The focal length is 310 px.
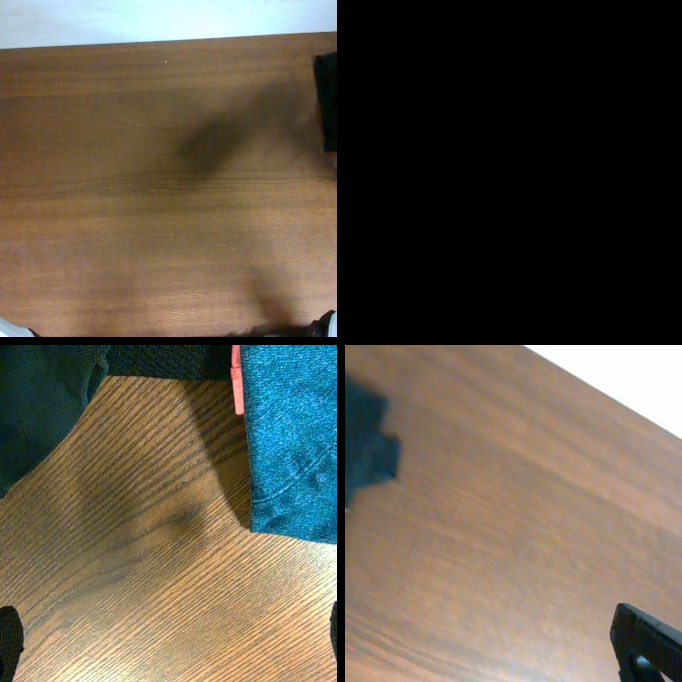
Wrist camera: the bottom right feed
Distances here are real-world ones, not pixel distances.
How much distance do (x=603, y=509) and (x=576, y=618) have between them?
0.482ft

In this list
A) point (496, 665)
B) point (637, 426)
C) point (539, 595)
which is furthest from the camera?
point (637, 426)

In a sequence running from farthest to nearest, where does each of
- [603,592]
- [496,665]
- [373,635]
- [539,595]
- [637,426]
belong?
[637,426] → [603,592] → [539,595] → [496,665] → [373,635]

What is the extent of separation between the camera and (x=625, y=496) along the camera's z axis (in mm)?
448

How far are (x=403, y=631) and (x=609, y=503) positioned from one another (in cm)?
30.7

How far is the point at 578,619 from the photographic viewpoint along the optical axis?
0.39 m

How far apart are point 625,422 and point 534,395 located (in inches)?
5.81

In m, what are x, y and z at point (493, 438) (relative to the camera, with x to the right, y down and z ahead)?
(-0.026, -0.093, 0.375)

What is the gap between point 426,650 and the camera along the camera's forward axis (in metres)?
0.31

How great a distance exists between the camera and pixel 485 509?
0.36 meters

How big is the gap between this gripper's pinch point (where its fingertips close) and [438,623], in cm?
24.6

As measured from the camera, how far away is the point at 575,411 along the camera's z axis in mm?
433

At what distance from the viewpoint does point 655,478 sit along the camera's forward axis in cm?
47.7

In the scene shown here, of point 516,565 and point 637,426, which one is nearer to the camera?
point 516,565

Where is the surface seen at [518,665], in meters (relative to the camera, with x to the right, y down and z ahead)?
(0.005, 0.173, 0.348)

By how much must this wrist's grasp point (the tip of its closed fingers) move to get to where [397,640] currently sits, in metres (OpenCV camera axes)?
(-0.103, 0.096, 0.202)

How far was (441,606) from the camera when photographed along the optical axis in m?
0.32

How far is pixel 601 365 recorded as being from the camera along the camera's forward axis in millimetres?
419

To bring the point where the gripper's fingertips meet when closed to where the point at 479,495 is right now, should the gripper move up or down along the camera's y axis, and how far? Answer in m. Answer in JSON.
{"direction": "up", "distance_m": 0.055}

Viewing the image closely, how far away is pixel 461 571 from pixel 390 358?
25.8cm

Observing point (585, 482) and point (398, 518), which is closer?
point (398, 518)

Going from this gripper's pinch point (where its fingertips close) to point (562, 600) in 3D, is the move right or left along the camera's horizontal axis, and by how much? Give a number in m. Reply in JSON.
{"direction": "right", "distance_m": 0.074}

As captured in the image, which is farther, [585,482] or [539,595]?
[585,482]

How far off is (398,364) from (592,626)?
394 millimetres

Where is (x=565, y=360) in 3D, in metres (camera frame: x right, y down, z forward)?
(0.069, -0.207, 0.425)

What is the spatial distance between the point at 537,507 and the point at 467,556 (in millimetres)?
108

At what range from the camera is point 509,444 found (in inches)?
15.09
